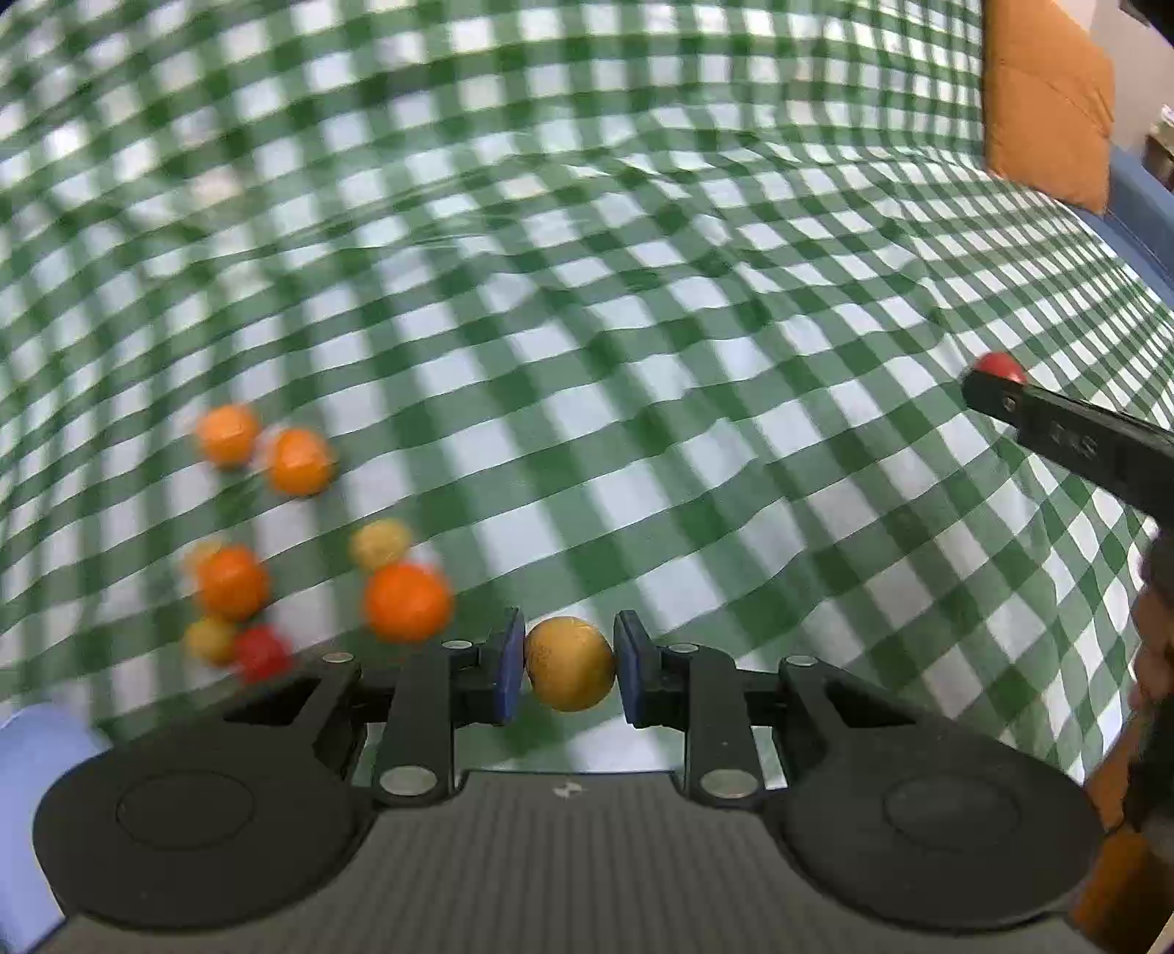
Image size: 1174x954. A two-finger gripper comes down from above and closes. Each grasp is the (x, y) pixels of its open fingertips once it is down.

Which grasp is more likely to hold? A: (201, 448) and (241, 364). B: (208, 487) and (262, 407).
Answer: B

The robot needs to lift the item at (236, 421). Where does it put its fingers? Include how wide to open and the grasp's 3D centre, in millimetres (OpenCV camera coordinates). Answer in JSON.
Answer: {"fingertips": [[202, 479], [269, 413]], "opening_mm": 59, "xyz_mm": [-204, -27, 285]}

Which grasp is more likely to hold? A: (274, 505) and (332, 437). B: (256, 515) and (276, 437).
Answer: A

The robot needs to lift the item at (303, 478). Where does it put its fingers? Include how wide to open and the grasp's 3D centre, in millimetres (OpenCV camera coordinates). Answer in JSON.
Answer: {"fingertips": [[264, 503], [340, 440]], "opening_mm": 57, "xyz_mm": [-150, -10, 277]}

